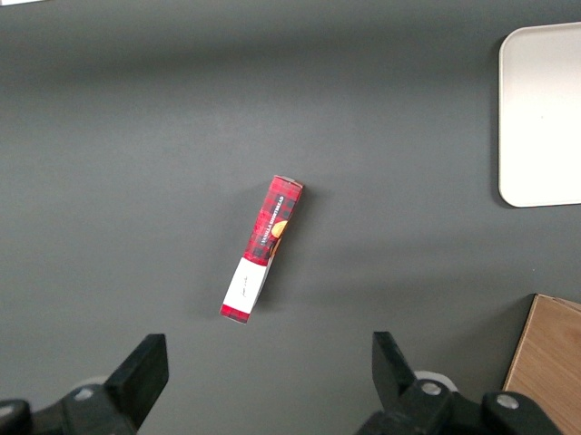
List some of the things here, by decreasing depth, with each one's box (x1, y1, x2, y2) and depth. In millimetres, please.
1. white plastic tray: [499, 23, 581, 207]; 517 mm
2. brown wooden box: [504, 295, 581, 435]; 503 mm
3. red shortbread box: [221, 176, 303, 324]; 473 mm

